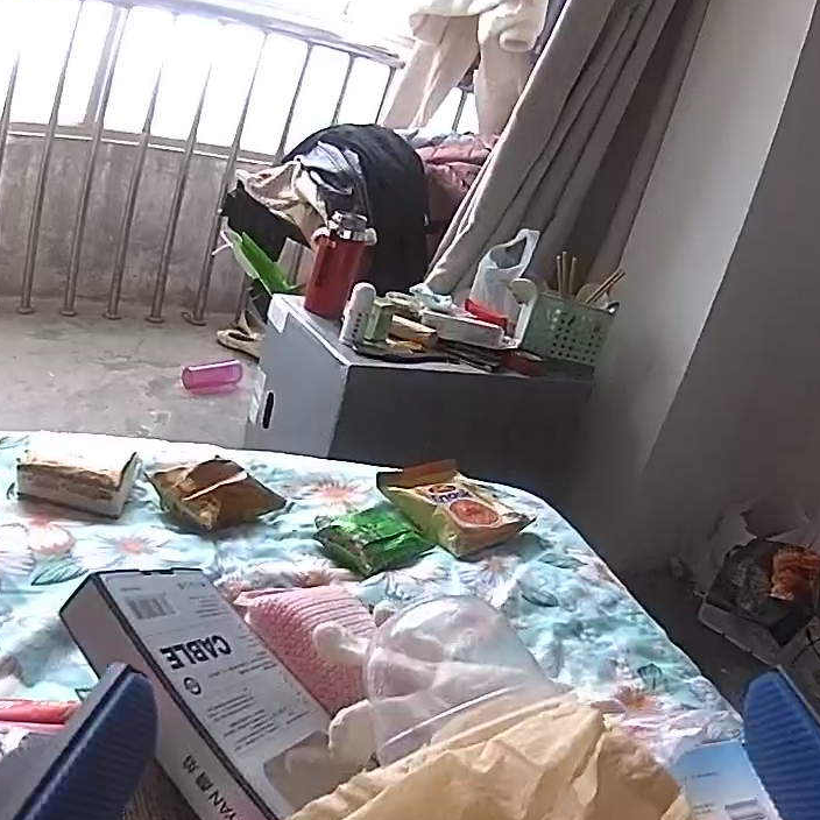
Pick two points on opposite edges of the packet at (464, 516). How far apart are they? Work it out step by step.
Actual span ~ 9.9 cm
Edges: (398, 470), (500, 541)
Span in pixels = sqrt((500 - 398)**2 + (541 - 470)**2) = 124 px
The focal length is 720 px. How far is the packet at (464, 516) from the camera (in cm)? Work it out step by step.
Distance = focal length * actual span / span in pixels = 720 * 9.9 / 124 = 57.5 cm
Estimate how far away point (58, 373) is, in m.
1.646
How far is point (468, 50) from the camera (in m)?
1.928
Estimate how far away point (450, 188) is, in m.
1.620
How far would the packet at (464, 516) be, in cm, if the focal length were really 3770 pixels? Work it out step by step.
Distance = focal length * actual span / span in pixels = 3770 * 9.9 / 124 = 301.0 cm
